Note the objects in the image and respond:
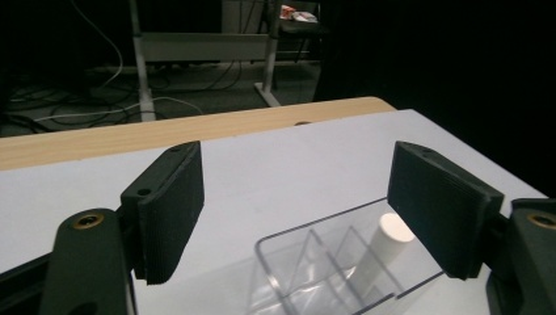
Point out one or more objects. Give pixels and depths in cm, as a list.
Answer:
- container [308, 261]: 22.0 cm

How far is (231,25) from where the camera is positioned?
1.926 meters

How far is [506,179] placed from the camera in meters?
0.452

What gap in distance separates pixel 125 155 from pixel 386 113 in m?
0.470

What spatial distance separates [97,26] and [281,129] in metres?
1.764

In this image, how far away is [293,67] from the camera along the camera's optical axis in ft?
7.805

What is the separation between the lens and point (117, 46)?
1781 mm

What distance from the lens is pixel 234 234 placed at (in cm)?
29.5

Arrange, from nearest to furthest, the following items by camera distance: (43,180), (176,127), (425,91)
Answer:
(43,180) → (176,127) → (425,91)

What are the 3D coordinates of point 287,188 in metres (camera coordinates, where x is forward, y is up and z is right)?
(0.360, -0.038, 0.012)

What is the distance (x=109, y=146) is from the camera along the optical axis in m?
0.398

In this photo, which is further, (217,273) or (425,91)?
(425,91)

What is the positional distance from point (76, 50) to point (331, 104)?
1.236 meters

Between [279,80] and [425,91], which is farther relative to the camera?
[279,80]

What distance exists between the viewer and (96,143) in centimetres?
39.9

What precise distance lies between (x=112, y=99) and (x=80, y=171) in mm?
1513

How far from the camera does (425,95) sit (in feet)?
3.396

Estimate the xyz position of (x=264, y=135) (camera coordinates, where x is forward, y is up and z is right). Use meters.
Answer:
(0.441, 0.034, -0.022)
